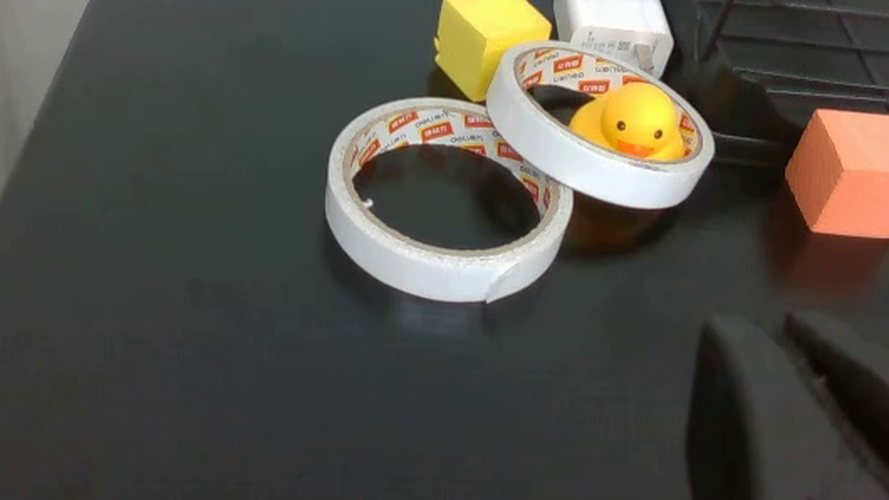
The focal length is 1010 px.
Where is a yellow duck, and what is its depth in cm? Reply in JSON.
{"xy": [629, 121], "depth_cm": 39.5}
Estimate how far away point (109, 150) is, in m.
0.396
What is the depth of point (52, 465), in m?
0.291
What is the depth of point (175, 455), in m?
0.298
